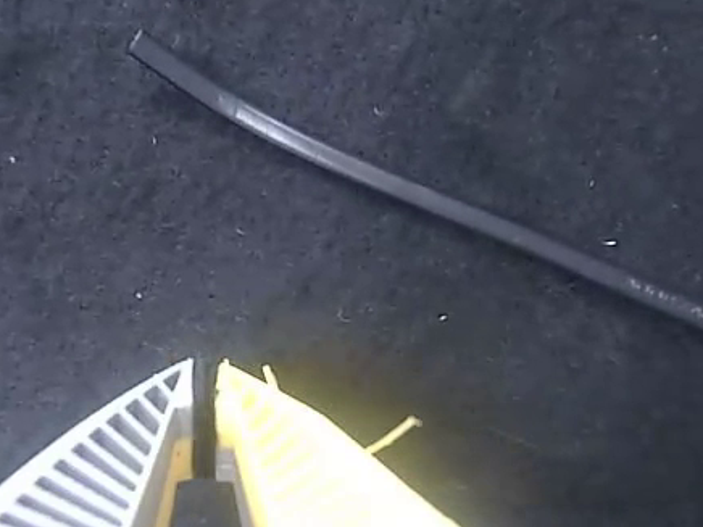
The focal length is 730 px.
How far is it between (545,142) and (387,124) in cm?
2.8

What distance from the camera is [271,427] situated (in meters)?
0.104

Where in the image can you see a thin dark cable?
[470, 216]

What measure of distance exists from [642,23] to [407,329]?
68mm

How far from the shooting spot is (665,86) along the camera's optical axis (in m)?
0.134

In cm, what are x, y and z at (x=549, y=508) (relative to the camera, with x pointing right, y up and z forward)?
(3.3, -4.1, 12.8)

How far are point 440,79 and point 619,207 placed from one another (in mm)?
38

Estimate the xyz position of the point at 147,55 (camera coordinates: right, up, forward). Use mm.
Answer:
(-38, 39, 134)

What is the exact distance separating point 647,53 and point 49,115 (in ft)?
0.355

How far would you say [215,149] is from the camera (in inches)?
5.22

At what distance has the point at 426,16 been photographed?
135mm

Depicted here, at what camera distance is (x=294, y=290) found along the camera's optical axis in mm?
130

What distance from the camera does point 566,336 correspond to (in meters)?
0.130

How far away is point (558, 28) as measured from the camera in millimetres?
135

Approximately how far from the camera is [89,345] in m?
0.129
